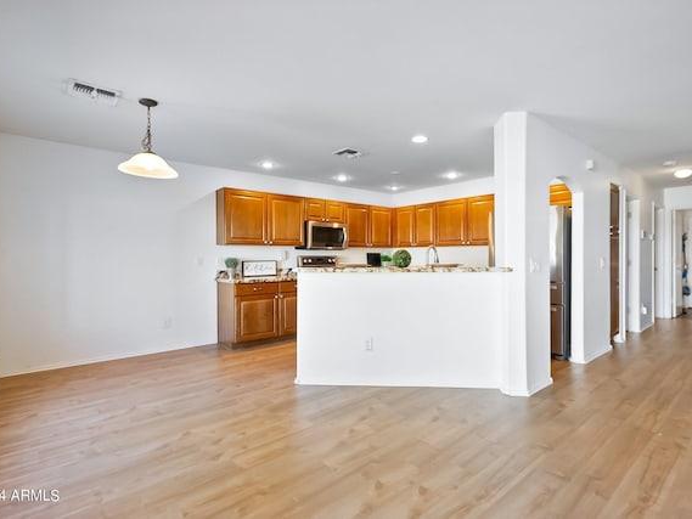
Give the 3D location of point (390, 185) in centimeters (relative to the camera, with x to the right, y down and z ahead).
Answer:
(77, -126, 642)

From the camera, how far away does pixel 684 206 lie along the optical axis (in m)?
6.38

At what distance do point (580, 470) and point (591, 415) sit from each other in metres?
0.87

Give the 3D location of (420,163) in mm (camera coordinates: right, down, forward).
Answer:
(971, -1247, 4909)

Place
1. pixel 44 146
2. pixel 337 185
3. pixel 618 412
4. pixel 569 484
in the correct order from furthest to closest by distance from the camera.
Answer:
pixel 337 185
pixel 44 146
pixel 618 412
pixel 569 484

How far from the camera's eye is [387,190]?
692 centimetres

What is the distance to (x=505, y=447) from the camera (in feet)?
7.35

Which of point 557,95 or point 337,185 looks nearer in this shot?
point 557,95

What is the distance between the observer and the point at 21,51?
7.59 ft

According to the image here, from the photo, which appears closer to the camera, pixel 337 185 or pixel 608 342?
pixel 608 342

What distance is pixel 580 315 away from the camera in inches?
157

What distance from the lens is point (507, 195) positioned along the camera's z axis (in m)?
3.22

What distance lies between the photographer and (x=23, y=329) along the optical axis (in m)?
3.98

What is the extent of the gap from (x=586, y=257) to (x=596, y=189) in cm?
83

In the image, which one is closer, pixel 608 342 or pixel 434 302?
pixel 434 302

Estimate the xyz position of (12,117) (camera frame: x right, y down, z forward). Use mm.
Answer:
(-2865, -1227, 3407)

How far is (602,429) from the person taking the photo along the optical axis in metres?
2.45

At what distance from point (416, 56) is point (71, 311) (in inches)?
169

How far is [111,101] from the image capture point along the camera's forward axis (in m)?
2.94

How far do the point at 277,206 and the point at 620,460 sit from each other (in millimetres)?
4636

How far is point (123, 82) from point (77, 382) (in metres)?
2.76

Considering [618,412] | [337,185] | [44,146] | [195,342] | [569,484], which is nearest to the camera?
[569,484]

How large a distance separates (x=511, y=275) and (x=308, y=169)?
10.4 ft
